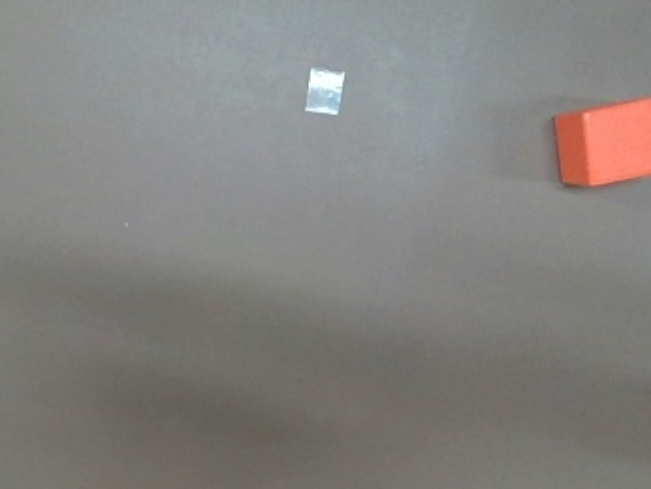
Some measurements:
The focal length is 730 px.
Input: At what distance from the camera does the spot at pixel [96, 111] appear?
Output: 52 centimeters.
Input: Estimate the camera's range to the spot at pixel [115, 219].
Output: Roughly 53 centimeters from the viewpoint.
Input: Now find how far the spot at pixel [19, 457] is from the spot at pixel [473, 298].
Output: Around 38 centimeters.
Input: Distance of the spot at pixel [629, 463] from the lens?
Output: Roughly 59 centimeters.
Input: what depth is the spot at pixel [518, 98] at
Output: Roughly 55 centimeters.
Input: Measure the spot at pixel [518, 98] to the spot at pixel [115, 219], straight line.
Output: It comes to 30 centimeters.
